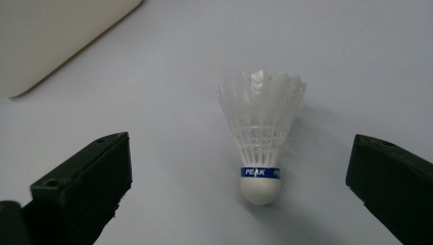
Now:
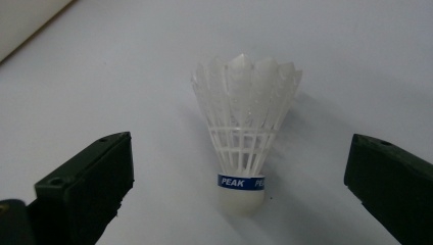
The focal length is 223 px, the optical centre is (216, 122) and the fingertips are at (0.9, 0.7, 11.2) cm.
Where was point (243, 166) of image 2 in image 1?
[263, 159]
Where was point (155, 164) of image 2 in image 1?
[181, 166]
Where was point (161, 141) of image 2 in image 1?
[186, 146]
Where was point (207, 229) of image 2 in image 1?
[231, 218]
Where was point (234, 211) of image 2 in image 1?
[256, 197]
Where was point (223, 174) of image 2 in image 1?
[246, 166]
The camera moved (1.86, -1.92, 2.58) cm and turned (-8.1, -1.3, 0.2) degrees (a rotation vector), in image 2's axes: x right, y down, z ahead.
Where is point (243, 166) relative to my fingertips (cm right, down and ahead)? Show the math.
Match in image 1: (263, 159)
Lens distortion: small
Without the rotation = (263, 159) rotated by (8.1, 1.3, -0.2) degrees = (268, 127)
Disparity in y = 127 - 166 = -39 px
Pixels from centre = 127 - 122 = 5 px
Depth = (focal length × move down - pixels from centre × move ahead) / disparity = (223 × (-1.92) - 5 × 2.58) / (-39) = (-428.16 - 12.9) / (-39) = -441.06 / (-39) = 11.3 cm
Right of the camera = (x - centre x) × depth / focal length = (243 - 216) × 11.3 / 223 = 1.4 cm
Down from the camera = (y - centre y) × depth / focal length = (166 - 122) × 11.3 / 223 = 2.2 cm
Offset = (right, down, depth) - fingertips = (1.4, 2.2, 11.3) - (0.9, 0.7, 11.2) = (0.5, 1.5, 0.1) cm
Between the fingers? maybe
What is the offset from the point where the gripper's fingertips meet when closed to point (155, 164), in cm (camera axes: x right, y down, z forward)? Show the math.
Match in image 1: (181, 166)
Lens distortion: small
Without the rotation = (181, 166) rotated by (8.1, 1.3, -0.2) degrees = (187, 134)
Disparity in x = 187 - 155 = 32 px
Pixels from centre = 187 - 216 = -29 px
Depth = (focal length × move right - pixels from centre × move ahead) / disparity = (223 × 1.86 - (-29) × 2.58) / 32 = (414.78 - (-74.82)) / 32 = 489.6 / 32 = 15.3 cm
Right of the camera = (x - centre x) × depth / focal length = (155 - 216) × 15.3 / 223 = -4.2 cm
Down from the camera = (y - centre y) × depth / focal length = (164 - 122) × 15.3 / 223 = 2.9 cm
Offset = (right, down, depth) - fingertips = (-4.2, 2.9, 15.3) - (0.9, 0.7, 11.2) = (-5.1, 2.2, 4.1) cm
Between the fingers? no
